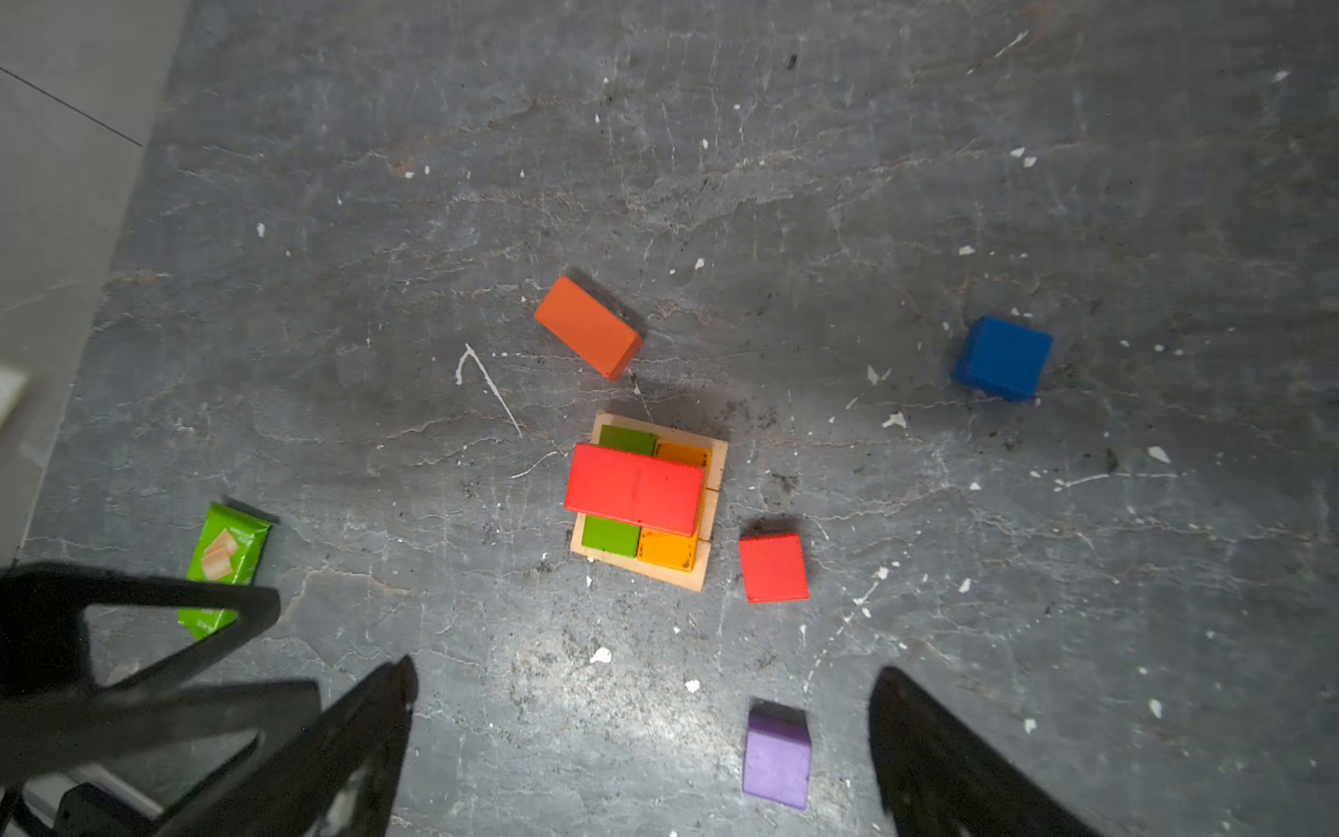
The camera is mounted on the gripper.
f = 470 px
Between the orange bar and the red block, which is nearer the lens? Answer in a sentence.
I'd say the red block.
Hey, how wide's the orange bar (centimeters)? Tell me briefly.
Maybe 2.9 centimeters.
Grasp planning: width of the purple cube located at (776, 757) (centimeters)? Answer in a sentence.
My estimate is 3.0 centimeters.
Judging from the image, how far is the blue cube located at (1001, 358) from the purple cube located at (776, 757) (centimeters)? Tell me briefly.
20.8 centimeters
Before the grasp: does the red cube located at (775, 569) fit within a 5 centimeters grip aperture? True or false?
true
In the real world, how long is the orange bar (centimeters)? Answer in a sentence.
I'd say 6.3 centimeters.
